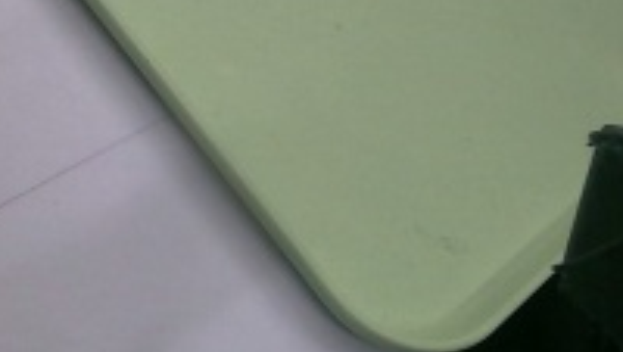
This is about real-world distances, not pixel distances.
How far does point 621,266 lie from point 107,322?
129mm

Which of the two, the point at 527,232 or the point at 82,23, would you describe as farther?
the point at 527,232

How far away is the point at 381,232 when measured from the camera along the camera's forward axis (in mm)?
217

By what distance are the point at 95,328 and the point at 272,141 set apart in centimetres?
8.2

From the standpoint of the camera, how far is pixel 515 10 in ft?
0.963

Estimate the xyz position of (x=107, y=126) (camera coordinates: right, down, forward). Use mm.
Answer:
(-63, -15, 202)

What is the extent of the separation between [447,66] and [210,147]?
10.5cm

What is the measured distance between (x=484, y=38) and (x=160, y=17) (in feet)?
0.419

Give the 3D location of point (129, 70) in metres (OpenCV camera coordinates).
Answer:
(-0.059, -0.034, 0.215)

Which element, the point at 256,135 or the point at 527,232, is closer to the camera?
the point at 256,135

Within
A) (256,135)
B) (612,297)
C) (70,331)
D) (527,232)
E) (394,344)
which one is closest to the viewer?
(612,297)

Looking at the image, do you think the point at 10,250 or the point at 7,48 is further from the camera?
the point at 7,48

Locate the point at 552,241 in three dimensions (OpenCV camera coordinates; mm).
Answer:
(78, 22, 239)

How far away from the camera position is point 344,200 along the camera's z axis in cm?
21.7

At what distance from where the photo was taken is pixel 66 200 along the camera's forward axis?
0.606ft

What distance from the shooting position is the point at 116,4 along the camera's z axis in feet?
0.719

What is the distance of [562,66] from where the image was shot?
0.942ft

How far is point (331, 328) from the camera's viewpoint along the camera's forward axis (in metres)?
0.199

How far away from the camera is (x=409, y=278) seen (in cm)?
21.3

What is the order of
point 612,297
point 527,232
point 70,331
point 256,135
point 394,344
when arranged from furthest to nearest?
point 527,232 → point 256,135 → point 394,344 → point 70,331 → point 612,297

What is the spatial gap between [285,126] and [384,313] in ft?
0.219

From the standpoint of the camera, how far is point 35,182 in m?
0.184

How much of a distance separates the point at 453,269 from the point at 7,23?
161 mm
